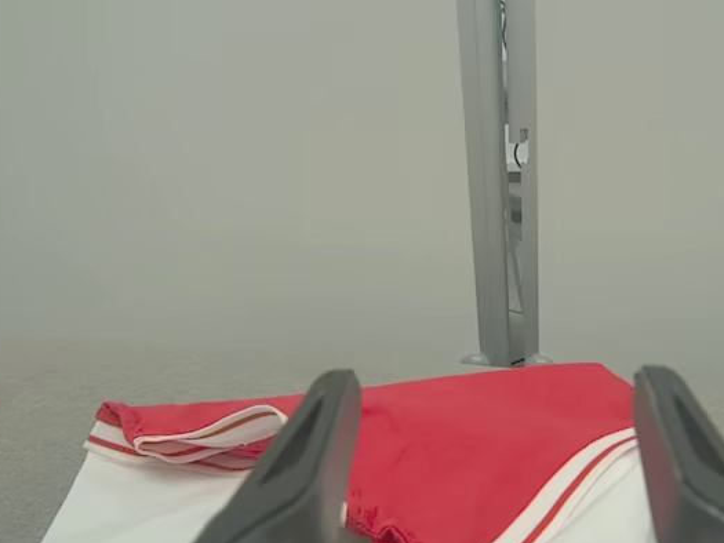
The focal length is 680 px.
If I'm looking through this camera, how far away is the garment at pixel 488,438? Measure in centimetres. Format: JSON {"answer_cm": 30.0}
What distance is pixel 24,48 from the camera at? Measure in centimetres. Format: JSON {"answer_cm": 93.0}
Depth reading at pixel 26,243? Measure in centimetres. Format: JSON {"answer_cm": 104.5}
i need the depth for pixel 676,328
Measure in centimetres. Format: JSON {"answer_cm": 68.3}
